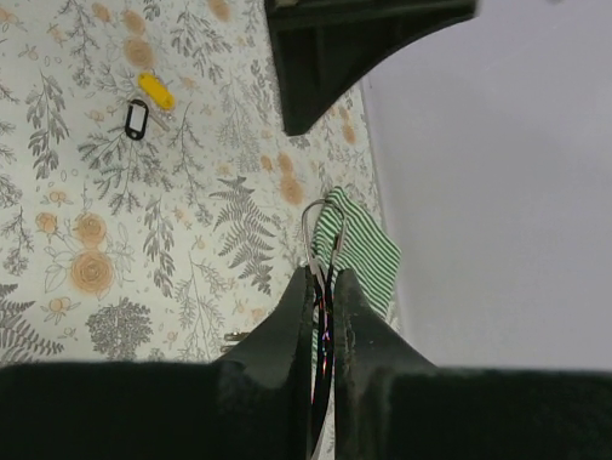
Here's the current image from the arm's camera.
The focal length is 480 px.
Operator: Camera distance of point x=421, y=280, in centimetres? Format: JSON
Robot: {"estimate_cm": 82.6}
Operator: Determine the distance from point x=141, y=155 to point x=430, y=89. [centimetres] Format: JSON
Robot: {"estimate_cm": 55.6}
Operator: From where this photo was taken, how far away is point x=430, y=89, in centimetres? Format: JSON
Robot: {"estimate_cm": 85.0}
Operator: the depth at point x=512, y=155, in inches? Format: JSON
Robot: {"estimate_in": 29.0}
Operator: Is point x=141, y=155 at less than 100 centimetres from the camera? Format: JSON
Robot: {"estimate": true}
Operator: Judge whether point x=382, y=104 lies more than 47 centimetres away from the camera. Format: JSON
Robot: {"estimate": true}
